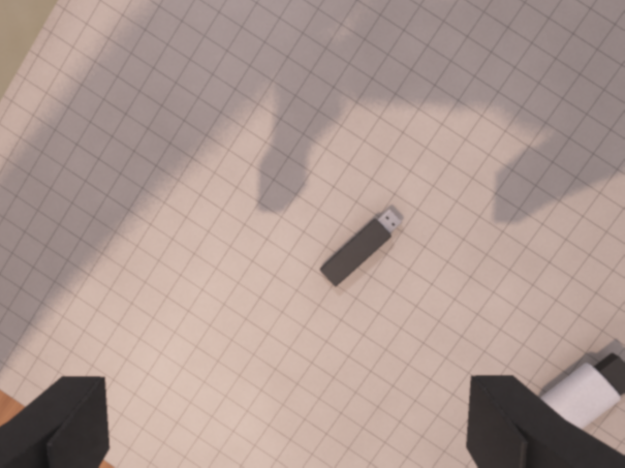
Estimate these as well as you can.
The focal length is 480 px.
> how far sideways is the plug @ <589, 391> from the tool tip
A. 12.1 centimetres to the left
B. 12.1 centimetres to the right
B
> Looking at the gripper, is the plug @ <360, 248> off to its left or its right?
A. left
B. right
B
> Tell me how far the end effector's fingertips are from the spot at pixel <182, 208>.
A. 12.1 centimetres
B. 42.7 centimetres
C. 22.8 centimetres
A
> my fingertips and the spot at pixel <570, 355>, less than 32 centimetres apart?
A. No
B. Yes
B
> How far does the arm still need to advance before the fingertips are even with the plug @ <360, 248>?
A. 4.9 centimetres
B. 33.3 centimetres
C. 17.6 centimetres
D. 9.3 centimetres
D
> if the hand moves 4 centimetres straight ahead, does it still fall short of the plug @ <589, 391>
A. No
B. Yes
B
